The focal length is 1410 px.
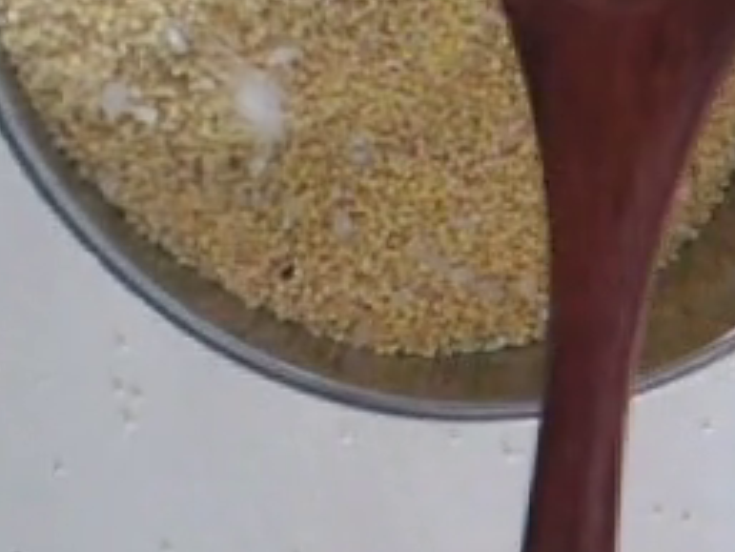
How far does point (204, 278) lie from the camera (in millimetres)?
208

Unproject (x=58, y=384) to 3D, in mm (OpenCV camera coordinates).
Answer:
(-56, 20, 267)

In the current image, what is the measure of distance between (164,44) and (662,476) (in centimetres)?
13.5

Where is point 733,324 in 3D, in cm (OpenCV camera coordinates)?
(5.3, 0.7, 20.2)

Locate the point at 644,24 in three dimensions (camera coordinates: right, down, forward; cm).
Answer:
(2.3, -2.1, 11.6)

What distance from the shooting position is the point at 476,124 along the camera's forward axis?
0.707 ft

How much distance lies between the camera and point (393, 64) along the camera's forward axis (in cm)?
21.1

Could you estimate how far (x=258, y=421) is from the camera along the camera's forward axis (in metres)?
0.27

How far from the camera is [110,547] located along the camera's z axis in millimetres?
275

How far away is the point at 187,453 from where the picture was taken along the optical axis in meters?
0.27

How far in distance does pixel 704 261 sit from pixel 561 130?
0.11 metres

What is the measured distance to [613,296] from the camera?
10.9 centimetres

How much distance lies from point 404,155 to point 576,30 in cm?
9.8

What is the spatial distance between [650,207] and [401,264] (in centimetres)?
10.5

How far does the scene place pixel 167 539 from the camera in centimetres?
27.5

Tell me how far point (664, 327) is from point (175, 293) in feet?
0.24

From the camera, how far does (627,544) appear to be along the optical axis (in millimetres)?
280
